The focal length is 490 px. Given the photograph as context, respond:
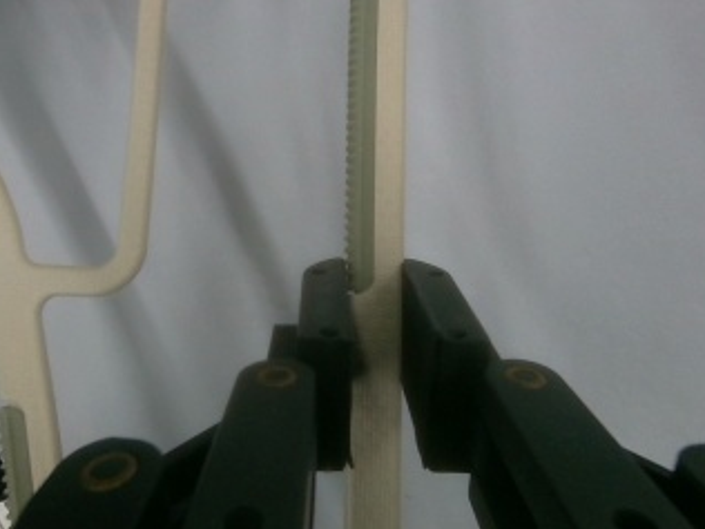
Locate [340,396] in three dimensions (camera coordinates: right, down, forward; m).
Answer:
(-0.002, 0.020, 0.074)

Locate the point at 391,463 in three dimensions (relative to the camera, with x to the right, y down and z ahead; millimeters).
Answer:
(8, 39, 95)

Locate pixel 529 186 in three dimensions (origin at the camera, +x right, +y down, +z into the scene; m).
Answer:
(0.052, -0.023, 0.146)

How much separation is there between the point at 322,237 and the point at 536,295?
68mm

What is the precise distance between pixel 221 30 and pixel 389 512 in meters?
0.145

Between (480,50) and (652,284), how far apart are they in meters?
0.085

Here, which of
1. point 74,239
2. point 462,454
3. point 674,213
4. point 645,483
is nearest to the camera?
point 645,483

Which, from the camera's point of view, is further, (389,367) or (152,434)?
(152,434)

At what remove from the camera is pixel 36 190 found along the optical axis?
0.169 m

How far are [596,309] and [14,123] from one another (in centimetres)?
20.5

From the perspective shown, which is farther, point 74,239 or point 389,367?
point 74,239

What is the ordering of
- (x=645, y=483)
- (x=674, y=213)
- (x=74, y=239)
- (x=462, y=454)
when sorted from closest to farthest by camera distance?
(x=645, y=483)
(x=462, y=454)
(x=674, y=213)
(x=74, y=239)

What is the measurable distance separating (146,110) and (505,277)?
0.128m

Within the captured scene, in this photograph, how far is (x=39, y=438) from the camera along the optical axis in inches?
3.93

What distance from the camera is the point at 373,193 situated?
91 millimetres

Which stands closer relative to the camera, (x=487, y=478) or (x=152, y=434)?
(x=487, y=478)

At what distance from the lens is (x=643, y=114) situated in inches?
5.53

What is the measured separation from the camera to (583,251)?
14.7 cm

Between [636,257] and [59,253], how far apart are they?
19.1 centimetres

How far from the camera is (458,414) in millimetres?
75

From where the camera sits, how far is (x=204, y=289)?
0.537 feet

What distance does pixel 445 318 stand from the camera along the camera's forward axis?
7.8cm

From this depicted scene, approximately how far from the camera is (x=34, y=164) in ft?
0.550
